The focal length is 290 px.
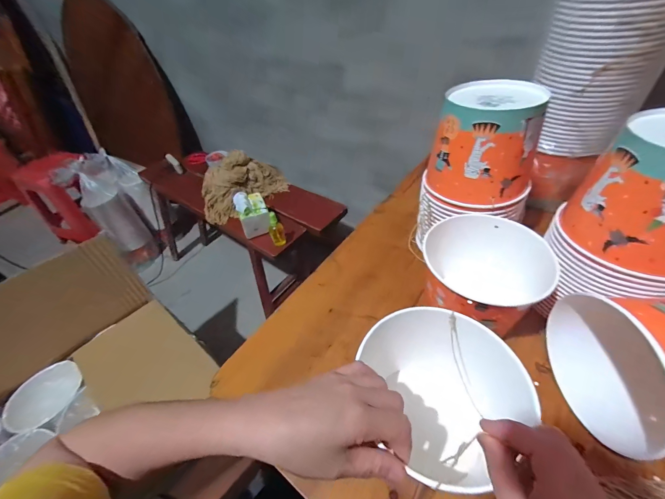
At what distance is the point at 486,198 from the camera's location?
0.425 metres

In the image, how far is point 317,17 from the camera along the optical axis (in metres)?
0.997

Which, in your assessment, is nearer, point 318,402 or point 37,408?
point 318,402

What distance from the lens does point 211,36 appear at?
111.8 cm

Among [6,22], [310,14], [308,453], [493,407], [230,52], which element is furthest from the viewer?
[6,22]

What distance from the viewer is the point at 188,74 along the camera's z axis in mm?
1268

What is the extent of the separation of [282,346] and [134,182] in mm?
1396

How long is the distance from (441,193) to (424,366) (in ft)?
0.876

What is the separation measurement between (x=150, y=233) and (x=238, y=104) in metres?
0.826

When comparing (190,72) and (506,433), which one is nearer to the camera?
(506,433)

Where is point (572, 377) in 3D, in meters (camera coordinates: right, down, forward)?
(0.313, 0.166, 0.373)

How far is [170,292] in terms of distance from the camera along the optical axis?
61.50 inches

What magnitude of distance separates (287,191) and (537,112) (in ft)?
3.064

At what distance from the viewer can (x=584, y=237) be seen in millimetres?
361

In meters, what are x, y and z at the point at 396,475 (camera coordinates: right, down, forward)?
(0.051, 0.179, 0.228)

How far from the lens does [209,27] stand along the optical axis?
3.597 feet

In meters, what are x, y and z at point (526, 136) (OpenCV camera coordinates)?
(0.255, -0.148, 0.377)

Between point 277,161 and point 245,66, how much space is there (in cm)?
43.1

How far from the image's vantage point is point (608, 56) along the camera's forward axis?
1.438 ft

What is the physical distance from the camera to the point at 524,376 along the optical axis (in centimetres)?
27.3

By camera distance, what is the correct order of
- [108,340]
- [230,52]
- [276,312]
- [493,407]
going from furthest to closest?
[230,52] → [108,340] → [276,312] → [493,407]

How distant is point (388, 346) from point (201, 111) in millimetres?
1474
